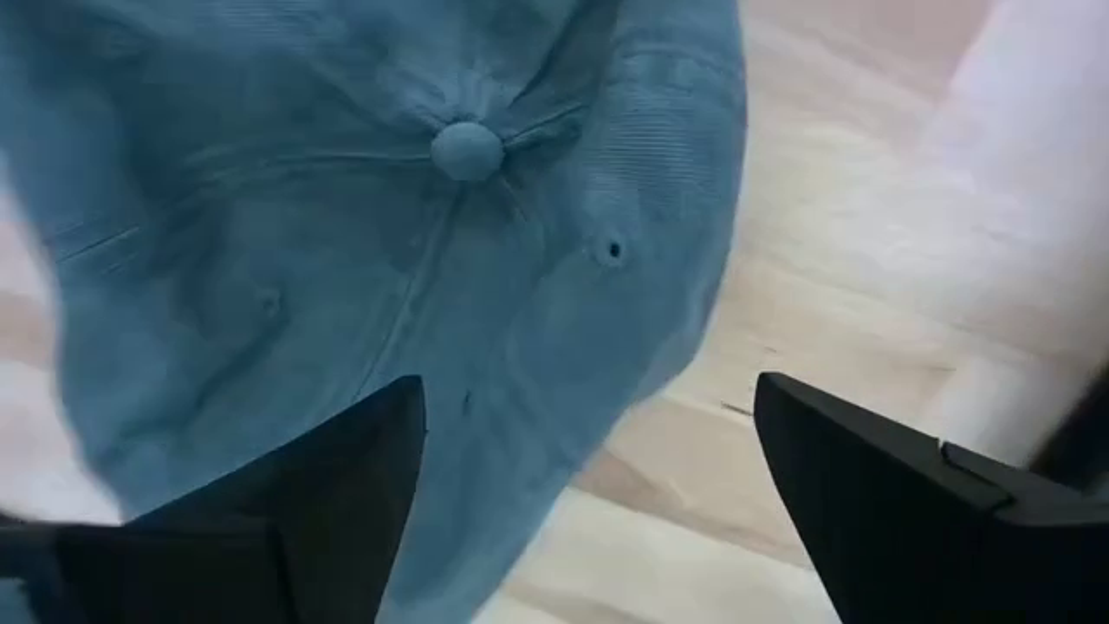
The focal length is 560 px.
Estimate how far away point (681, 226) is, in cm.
11.6
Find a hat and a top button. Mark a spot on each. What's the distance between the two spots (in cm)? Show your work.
Hat: pixel (356, 193), depth ≈ 16.4 cm
Top button: pixel (468, 148), depth ≈ 15.4 cm
Gap in the image plane ≈ 3.6 cm
Depth gap = 16.4 - 15.4 = 1.0 cm
Total distance = √(gap in the image plane² + depth gap²) = √(3.6² + 1.0²) = 3.7 cm
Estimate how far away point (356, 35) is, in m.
0.15
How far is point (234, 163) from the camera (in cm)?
16.1
